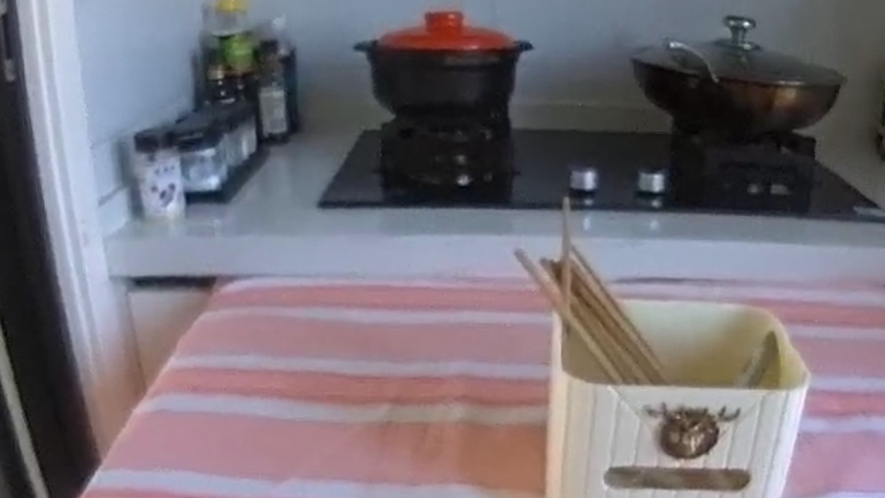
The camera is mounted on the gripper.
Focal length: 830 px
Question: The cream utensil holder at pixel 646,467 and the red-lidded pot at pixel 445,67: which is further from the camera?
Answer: The red-lidded pot.

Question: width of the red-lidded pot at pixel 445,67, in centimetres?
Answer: 20.1 centimetres.

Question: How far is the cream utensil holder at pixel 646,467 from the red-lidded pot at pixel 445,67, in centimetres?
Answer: 72.4 centimetres.

